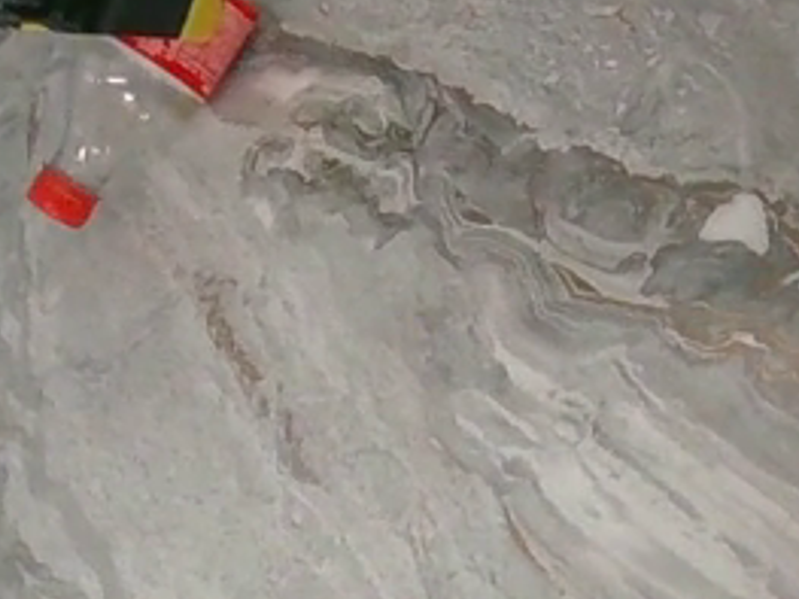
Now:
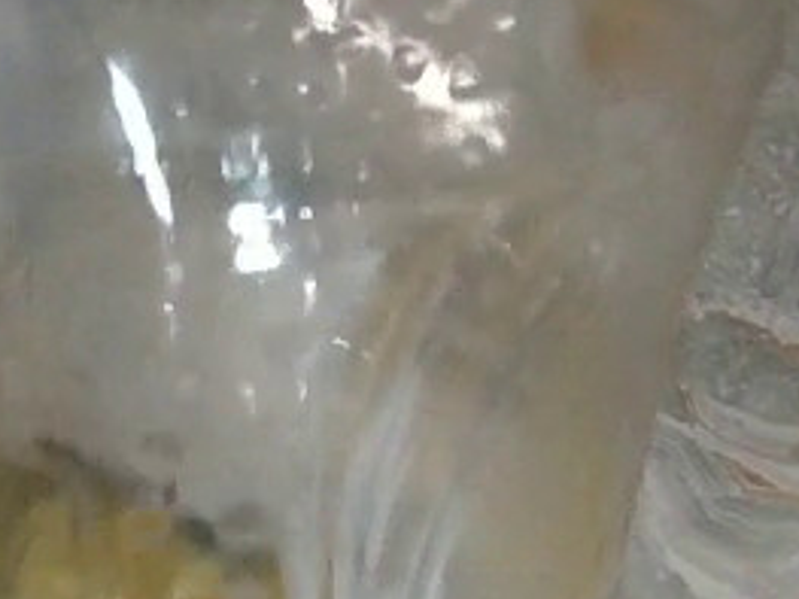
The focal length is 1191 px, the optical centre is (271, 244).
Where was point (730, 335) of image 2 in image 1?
[587, 166]
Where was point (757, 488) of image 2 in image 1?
[583, 293]
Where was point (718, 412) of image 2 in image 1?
[563, 229]
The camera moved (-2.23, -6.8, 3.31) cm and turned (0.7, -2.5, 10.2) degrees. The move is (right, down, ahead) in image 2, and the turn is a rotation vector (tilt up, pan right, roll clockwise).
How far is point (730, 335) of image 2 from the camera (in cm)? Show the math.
Match in image 1: (587, 166)
Lens distortion: small
Corrected for the turn = (587, 166) rotated by (-0.7, 2.5, -10.2) degrees = (625, 120)
Shift in y = 120 − 335 = -215 px
Pixels from centre = 120 − 244 = -124 px
Depth = (focal length × move down − pixels from centre × move ahead) / shift = (1191 × (-6.8) − (-124) × 3.31) / (-215) = (-8098.8 − (-410.44)) / (-215) = -7688.36 / (-215) = 35.8 cm
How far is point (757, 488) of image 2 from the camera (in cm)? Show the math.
Match in image 1: (583, 293)
Lens distortion: small
Corrected for the turn = (583, 293) rotated by (-0.7, 2.5, -10.2) degrees = (644, 247)
Shift in y = 247 − 488 = -241 px
Pixels from centre = 247 − 244 = 3 px
Depth = (focal length × move down − pixels from centre × move ahead) / shift = (1191 × (-6.8) − 3 × 3.31) / (-241) = (-8098.8 − 9.93) / (-241) = -8108.73 / (-241) = 33.6 cm
